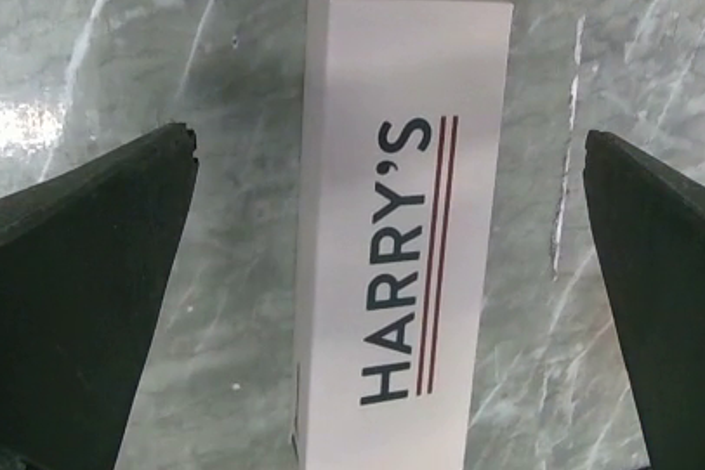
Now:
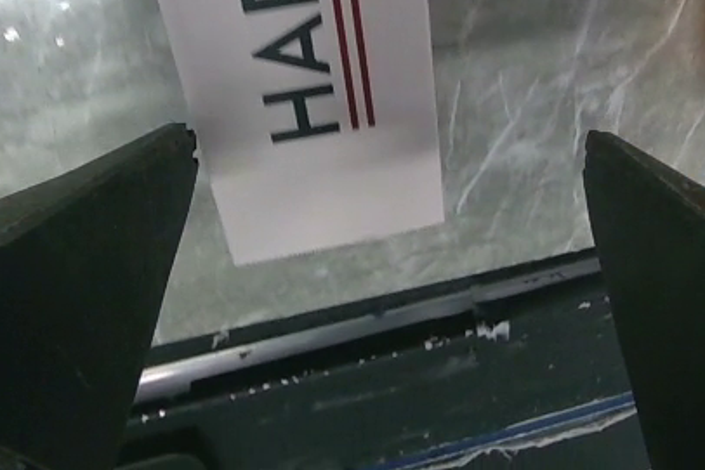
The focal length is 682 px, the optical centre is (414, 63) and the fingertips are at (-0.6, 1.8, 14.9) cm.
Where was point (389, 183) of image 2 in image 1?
[432, 438]
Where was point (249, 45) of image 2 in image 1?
[363, 332]
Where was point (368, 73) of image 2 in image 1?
[435, 354]
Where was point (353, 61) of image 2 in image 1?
[427, 345]
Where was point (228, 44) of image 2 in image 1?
[350, 331]
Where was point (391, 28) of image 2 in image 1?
[455, 324]
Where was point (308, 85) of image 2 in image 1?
[394, 362]
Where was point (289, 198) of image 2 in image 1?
[361, 449]
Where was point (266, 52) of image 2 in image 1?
[373, 338]
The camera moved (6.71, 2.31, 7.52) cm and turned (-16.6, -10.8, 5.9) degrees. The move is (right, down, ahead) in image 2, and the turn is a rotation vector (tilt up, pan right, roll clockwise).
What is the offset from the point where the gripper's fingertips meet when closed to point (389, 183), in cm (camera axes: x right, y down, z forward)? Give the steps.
Match in image 1: (432, 438)
Lens distortion: small
With the camera's turn undone = (432, 438) rotated by (16.6, 10.8, -5.9) degrees = (581, 207)
Shift in x = 581 − 389 = 192 px
Pixels from centre = 581 − 414 = 167 px
Depth = (focal length × move right − pixels from centre × move ahead) ÷ shift = (682 × 6.71 − 167 × 7.52) ÷ 192 = (4576.22 − 1255.84) ÷ 192 = 3320.38 ÷ 192 = 17.3 cm
Right of the camera = (x − centre x) × depth ÷ focal length = (389 − 414) × 17.3 ÷ 682 = -0.6 cm
Down from the camera = (y − centre y) × depth ÷ focal length = (183 − 63) × 17.3 ÷ 682 = 3.0 cm
Offset = (right, down, depth) − fingertips = (-0.6, 3.0, 17.3) − (-0.6, 1.8, 14.9) = (0.0, 1.2, 2.4) cm
Is that point where the fingertips would close? no
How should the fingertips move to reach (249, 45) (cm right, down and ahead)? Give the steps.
Match in image 1: (363, 332)
Lens distortion: small
With the camera's turn undone = (363, 332) rotated by (16.6, 10.8, -5.9) degrees = (508, 120)
Shift in x = 508 − 249 = 259 px
Pixels from centre = 508 − 414 = 94 px
Depth = (focal length × move right − pixels from centre × move ahead) ÷ shift = (682 × 6.71 − 94 × 7.52) ÷ 259 = (4576.22 − 706.88) ÷ 259 = 3869.34 ÷ 259 = 14.9 cm
Right of the camera = (x − centre x) × depth ÷ focal length = (249 − 414) × 14.9 ÷ 682 = -3.6 cm
Down from the camera = (y − centre y) × depth ÷ focal length = (45 − 63) × 14.9 ÷ 682 = -0.4 cm
Offset = (right, down, depth) − fingertips = (-3.6, -0.4, 14.9) − (-0.6, 1.8, 14.9) = (-3.0, -2.2, 0.0) cm
Is that point where the fingertips would close? no
